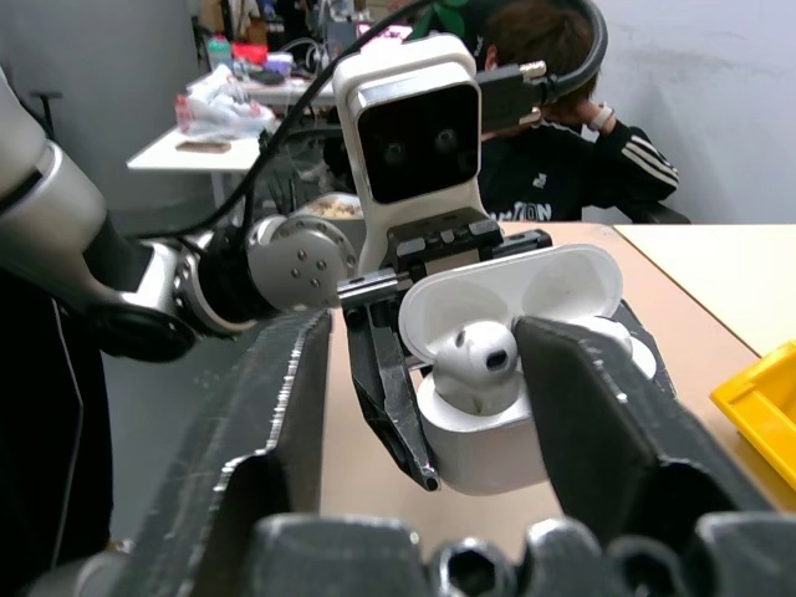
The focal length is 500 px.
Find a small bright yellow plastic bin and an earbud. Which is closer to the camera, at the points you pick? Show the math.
Small bright yellow plastic bin: pixel (759, 398), depth ≈ 31.6 cm
Earbud: pixel (476, 378), depth ≈ 10.6 cm
Depths: 10.6 < 31.6
Closer: earbud
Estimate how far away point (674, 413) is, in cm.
6.3
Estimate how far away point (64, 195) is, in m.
0.249
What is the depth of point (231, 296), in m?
0.291
